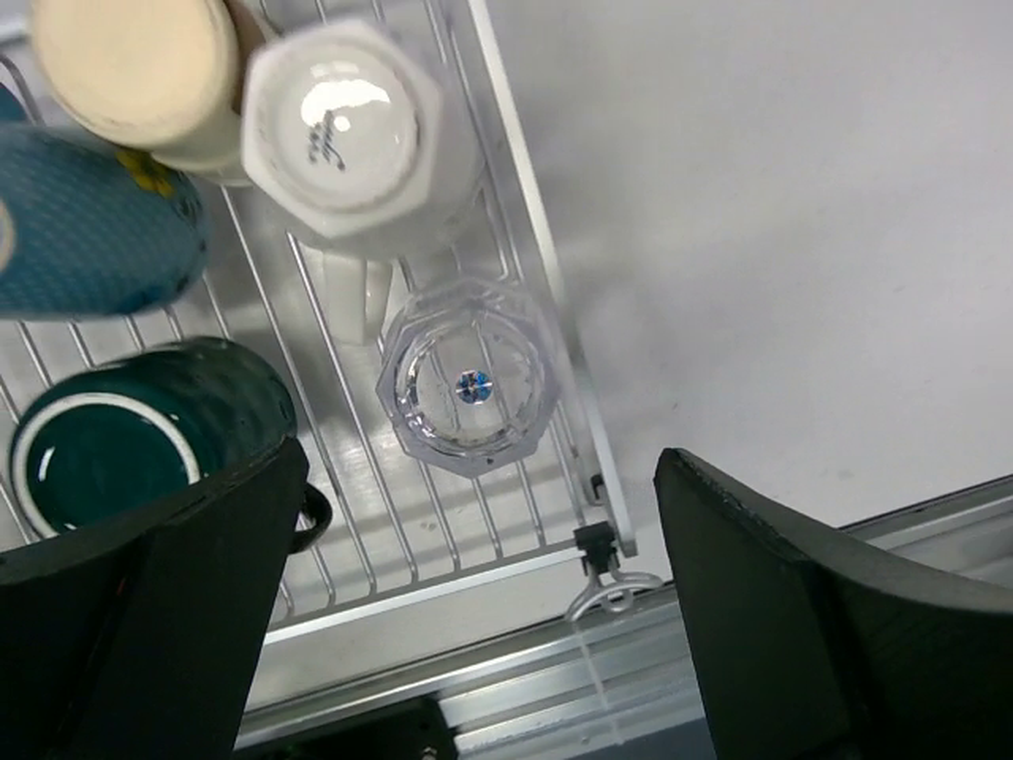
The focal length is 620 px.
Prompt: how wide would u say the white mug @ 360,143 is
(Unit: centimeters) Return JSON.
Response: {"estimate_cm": 6.6}

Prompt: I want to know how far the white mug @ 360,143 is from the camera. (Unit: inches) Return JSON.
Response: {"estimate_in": 7.2}

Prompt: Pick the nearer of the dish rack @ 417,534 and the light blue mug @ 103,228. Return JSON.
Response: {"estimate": "light blue mug"}

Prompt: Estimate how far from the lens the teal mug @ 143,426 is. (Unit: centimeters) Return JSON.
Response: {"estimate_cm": 22.5}

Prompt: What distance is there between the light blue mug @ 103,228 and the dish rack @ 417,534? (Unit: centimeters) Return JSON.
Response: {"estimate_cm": 23.4}

